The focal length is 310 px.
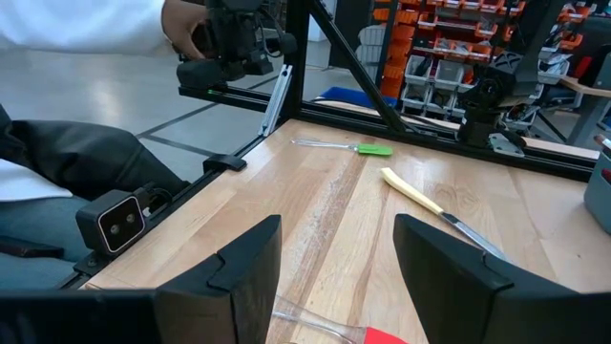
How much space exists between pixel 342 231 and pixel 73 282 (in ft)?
0.86

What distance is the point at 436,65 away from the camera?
203.2 cm

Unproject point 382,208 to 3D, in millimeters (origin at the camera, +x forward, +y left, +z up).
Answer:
(402, -98, -46)

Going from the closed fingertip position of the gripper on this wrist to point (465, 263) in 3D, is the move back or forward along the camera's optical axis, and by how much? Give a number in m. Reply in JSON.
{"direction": "back", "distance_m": 0.041}

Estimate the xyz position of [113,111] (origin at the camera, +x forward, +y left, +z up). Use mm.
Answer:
(2612, 1651, 529)

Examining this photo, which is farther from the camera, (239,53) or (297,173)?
(297,173)

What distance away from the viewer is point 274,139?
1.826ft

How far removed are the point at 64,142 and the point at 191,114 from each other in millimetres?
2162

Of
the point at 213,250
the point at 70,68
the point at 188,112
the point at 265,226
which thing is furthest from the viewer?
the point at 70,68

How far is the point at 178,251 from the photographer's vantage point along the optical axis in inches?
12.11

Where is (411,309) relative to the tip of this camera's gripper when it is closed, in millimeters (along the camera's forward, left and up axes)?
(166, -83, -103)

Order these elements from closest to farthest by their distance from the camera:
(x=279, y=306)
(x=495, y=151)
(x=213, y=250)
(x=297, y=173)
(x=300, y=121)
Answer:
(x=279, y=306) < (x=213, y=250) < (x=297, y=173) < (x=495, y=151) < (x=300, y=121)

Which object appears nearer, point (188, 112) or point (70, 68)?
point (188, 112)

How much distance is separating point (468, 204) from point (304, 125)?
33.5cm

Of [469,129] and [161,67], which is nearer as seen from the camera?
[469,129]

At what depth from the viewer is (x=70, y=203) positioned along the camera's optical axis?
0.52 metres

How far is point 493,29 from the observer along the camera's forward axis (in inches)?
69.69

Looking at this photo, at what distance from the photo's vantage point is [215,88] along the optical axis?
70.5 cm

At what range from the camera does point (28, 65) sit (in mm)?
3479

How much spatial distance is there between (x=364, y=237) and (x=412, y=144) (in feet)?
0.99

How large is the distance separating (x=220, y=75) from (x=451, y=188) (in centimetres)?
36.3

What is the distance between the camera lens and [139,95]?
3.01m

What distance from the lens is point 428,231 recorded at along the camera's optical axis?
0.289ft

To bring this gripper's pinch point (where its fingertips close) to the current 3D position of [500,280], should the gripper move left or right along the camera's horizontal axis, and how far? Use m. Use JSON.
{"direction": "right", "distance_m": 0.028}

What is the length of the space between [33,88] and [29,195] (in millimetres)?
3309

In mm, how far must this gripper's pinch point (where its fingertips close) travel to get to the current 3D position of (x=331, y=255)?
225

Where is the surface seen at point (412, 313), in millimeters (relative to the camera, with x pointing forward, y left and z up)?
(270, -93, -123)
